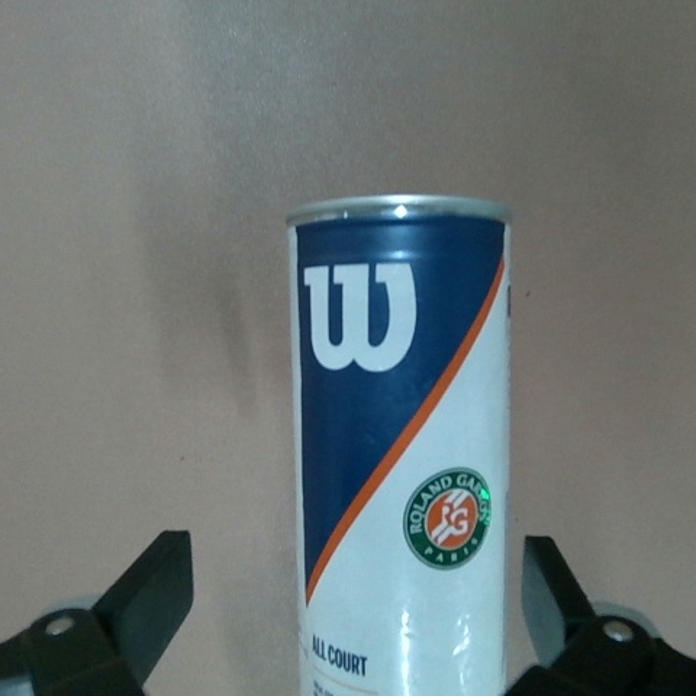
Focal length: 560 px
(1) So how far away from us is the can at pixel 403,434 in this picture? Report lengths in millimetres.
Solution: 159 mm
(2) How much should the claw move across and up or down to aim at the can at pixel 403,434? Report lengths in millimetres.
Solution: 13 mm right / 40 mm up
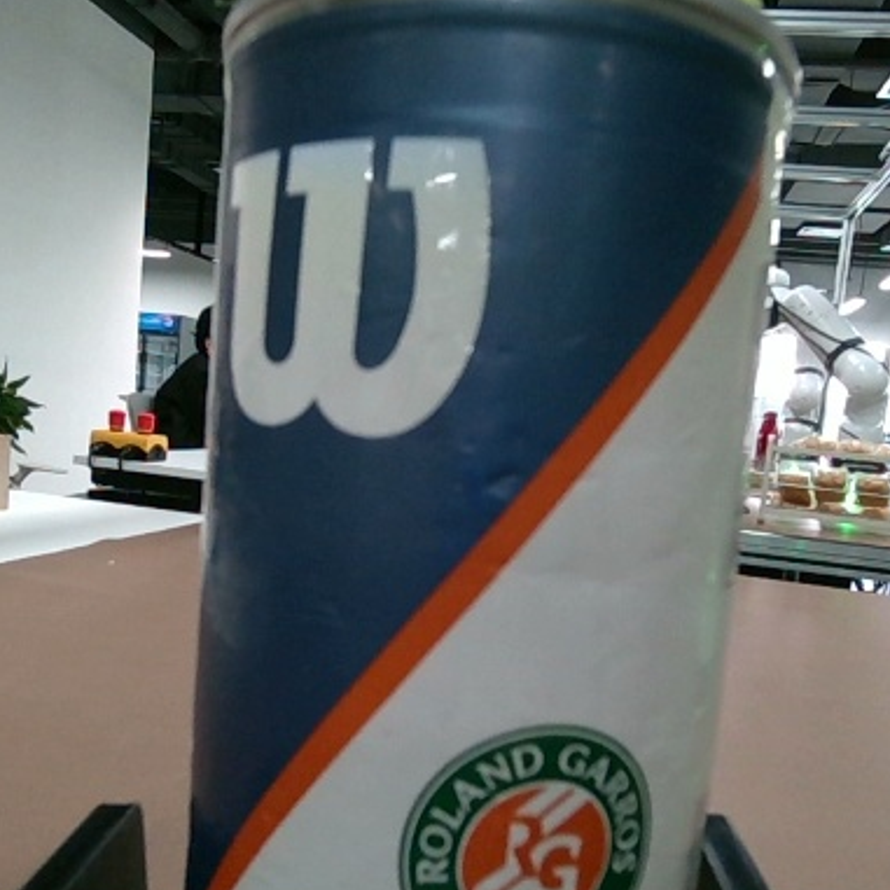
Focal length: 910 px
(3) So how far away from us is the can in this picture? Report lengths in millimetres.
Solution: 90 mm
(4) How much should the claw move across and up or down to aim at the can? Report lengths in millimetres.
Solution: 11 mm right / 67 mm up
